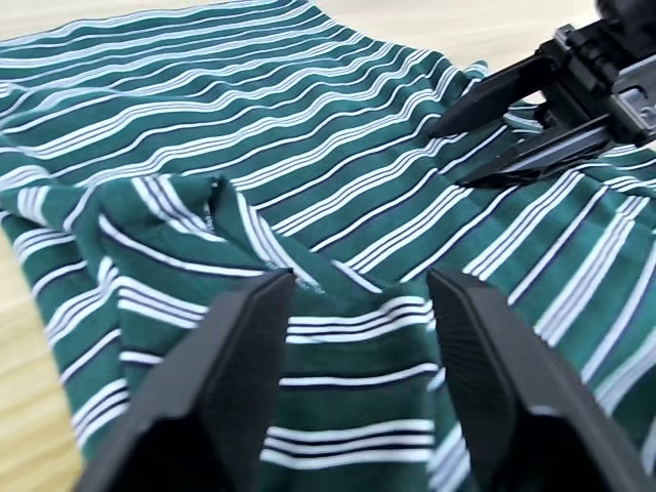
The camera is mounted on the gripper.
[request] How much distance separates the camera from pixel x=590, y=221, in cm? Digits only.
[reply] 18.1
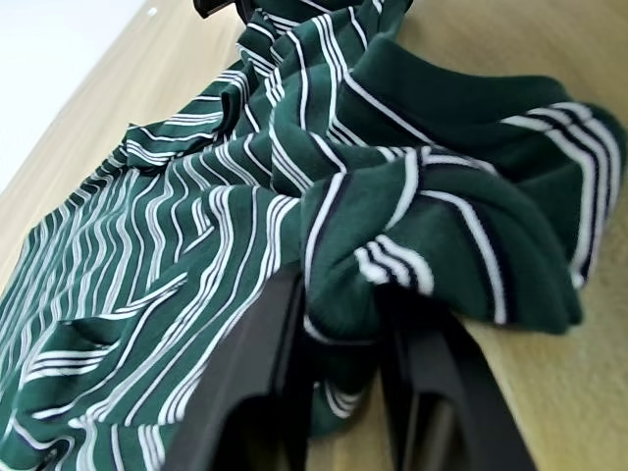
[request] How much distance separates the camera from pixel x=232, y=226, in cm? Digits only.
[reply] 14.4
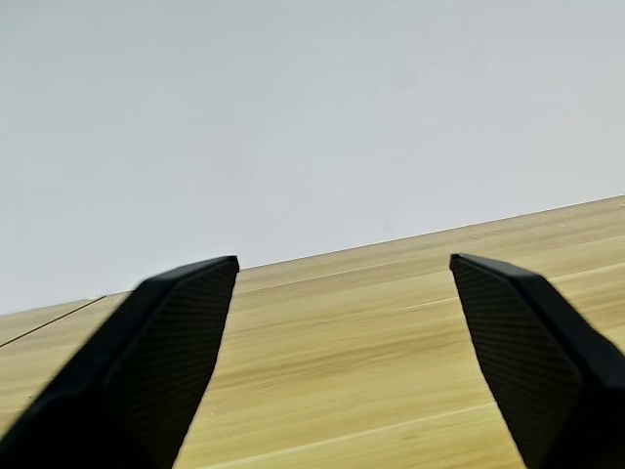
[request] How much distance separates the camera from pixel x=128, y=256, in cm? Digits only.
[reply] 67.3
